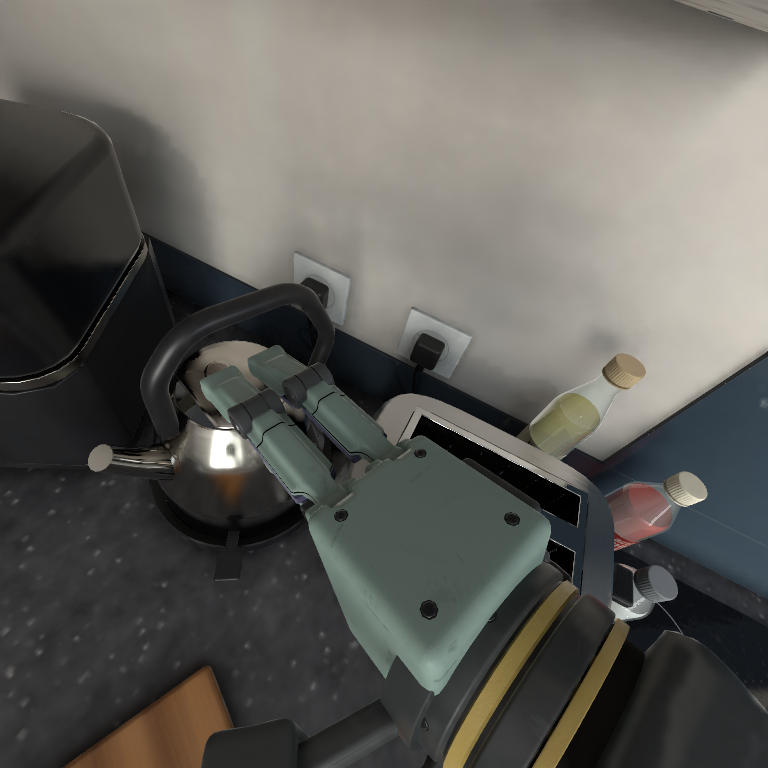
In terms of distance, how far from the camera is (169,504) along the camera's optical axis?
434 mm

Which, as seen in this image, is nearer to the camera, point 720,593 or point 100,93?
point 100,93

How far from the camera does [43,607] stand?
366mm

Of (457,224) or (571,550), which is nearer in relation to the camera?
(571,550)

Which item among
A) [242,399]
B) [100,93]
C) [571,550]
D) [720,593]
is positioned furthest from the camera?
[720,593]

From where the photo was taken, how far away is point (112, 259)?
15.09 inches

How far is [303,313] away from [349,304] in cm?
8.7

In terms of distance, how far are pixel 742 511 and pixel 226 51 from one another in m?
0.760

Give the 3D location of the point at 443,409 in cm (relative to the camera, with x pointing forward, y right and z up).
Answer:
(37.9, 6.1, -2.6)

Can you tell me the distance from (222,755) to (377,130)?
41.5 centimetres

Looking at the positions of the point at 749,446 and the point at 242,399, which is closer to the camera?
the point at 242,399

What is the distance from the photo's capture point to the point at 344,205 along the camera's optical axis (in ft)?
1.338

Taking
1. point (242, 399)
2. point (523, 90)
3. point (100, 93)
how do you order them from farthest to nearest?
point (100, 93) → point (523, 90) → point (242, 399)

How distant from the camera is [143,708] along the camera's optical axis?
33.8 centimetres

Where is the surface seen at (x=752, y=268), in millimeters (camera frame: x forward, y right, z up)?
(294, 294, 92)

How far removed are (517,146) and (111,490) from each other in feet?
1.844

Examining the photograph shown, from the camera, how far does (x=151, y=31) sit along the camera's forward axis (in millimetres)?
370

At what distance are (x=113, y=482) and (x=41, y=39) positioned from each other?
0.527 metres

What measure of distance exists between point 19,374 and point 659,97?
0.536 m

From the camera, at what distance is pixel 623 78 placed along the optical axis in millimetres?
254

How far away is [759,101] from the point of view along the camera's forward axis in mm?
236

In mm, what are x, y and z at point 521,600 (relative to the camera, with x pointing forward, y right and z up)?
(97, 36, -57)

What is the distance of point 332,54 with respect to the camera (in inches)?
12.50
